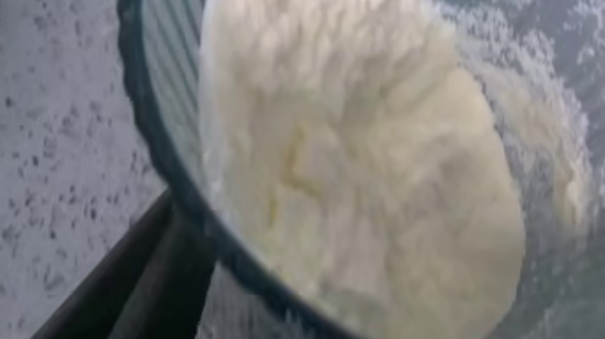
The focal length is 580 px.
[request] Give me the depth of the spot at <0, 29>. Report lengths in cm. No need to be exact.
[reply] 18 cm
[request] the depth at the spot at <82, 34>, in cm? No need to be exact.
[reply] 18 cm
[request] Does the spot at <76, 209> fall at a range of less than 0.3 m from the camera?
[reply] yes
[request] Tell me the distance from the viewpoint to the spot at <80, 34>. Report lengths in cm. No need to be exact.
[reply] 18 cm
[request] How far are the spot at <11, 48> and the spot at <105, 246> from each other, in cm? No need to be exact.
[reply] 7 cm
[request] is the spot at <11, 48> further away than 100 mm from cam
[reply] yes
